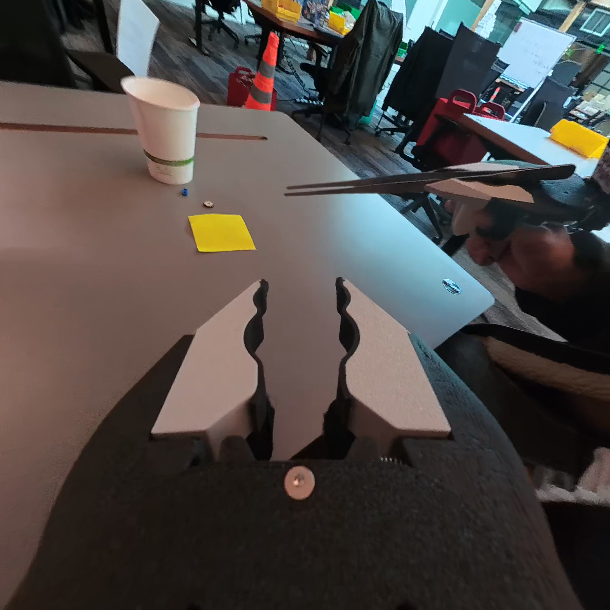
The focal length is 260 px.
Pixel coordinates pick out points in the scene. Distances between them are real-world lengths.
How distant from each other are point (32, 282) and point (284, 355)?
257 mm

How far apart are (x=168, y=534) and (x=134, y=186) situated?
0.455 meters

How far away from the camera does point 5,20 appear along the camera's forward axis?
0.580 m

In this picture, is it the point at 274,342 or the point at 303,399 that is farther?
the point at 274,342

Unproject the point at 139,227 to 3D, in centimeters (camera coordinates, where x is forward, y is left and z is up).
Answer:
(33.0, 21.3, 9.9)

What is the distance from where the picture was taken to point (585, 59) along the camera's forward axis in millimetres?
4370

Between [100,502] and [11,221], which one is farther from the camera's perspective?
[11,221]

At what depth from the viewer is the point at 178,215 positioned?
365 millimetres

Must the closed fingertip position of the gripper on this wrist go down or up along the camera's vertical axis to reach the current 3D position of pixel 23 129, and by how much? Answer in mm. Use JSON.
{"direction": "up", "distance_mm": 248}

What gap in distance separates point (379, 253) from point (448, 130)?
156.3 cm

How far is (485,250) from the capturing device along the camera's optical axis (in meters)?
0.325

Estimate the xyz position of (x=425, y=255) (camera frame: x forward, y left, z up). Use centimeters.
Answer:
(48.7, -22.9, 9.3)

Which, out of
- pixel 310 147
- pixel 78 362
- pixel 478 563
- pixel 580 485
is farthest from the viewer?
pixel 310 147

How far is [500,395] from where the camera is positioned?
0.325 meters

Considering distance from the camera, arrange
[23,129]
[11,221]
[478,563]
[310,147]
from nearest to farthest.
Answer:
[478,563], [11,221], [23,129], [310,147]

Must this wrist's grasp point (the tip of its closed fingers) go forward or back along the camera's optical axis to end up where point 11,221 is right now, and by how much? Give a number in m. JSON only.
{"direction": "forward", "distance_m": 0.131}

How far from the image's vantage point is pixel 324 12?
2.386 meters

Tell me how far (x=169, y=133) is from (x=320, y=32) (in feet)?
8.803

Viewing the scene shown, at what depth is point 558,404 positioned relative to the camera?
31.2cm

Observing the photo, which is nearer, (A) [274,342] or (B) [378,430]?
(B) [378,430]

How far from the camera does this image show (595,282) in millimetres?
284

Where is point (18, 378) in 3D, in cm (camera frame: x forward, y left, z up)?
(20.1, 22.6, -5.8)

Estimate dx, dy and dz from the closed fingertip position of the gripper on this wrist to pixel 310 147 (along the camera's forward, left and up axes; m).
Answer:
(0.498, -0.014, 0.387)

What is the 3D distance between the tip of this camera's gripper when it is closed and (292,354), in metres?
0.147

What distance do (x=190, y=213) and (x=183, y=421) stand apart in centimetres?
37.5

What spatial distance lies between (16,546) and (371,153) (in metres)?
3.289

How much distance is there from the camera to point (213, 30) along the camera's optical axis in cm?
387.3
